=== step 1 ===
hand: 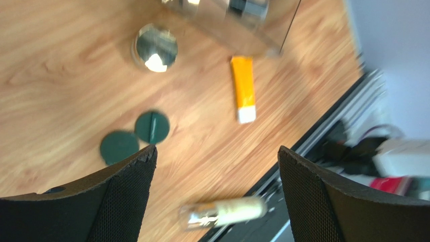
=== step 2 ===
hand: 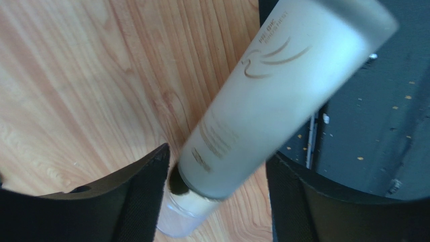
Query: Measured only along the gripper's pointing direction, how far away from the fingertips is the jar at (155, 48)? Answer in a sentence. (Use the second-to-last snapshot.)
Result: Projected onto the approach axis, the distance from the fingertips to the jar at (155, 48) comes to 17.1 centimetres.
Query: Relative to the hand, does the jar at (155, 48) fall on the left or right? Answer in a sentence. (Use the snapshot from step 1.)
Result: With respect to the fingers, the jar at (155, 48) is located on the left.
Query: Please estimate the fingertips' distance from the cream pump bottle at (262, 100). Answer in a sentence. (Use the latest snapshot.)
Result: Measured from the fingertips, the cream pump bottle at (262, 100) is 6.8 centimetres away.
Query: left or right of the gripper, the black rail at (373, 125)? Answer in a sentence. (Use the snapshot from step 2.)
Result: To bring the tool in line with the black rail at (373, 125), nudge it right.
